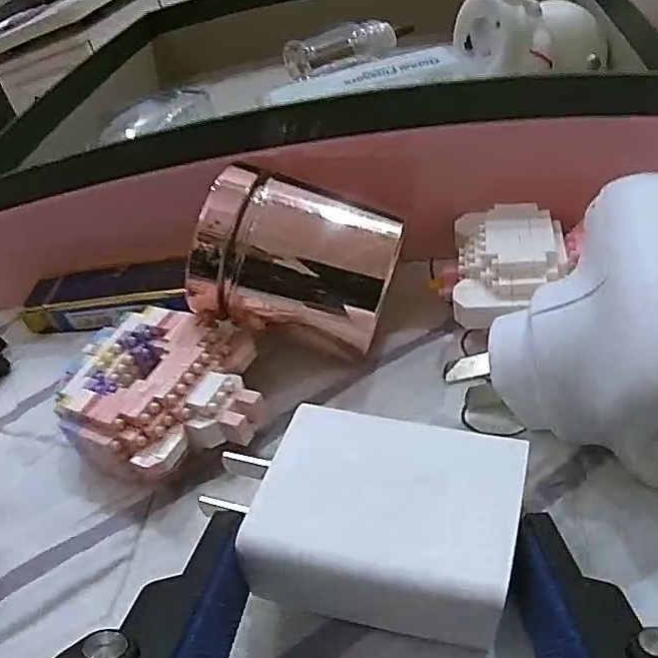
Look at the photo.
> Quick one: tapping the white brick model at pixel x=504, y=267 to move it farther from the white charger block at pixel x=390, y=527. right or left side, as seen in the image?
Left.
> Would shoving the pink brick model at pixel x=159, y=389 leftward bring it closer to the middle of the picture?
No.
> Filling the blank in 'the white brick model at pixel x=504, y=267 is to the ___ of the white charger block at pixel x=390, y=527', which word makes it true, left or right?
Right.
